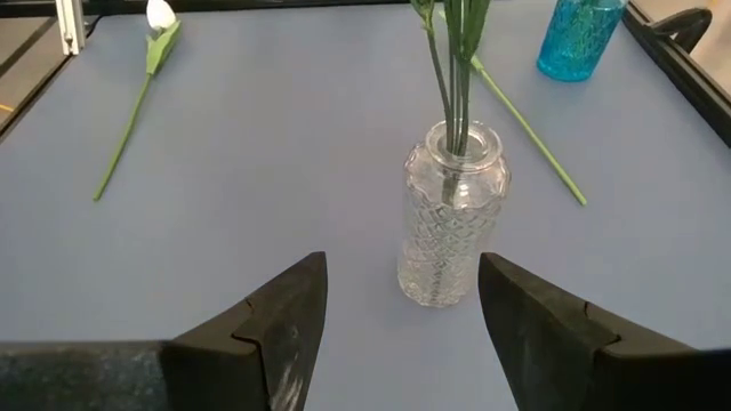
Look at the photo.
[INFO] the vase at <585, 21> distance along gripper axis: 317 millimetres
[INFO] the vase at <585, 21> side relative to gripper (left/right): Right
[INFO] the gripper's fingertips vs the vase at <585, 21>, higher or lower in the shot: Lower
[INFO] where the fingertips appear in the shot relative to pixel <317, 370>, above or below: Above
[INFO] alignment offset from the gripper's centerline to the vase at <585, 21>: Right by 205 millimetres, up by 102 millimetres
